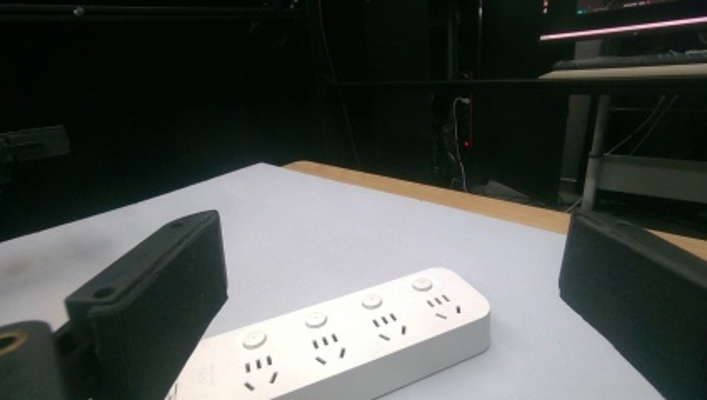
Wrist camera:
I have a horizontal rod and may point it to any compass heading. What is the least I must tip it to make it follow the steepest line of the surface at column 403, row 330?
1 degree
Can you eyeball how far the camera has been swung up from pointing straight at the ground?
69 degrees
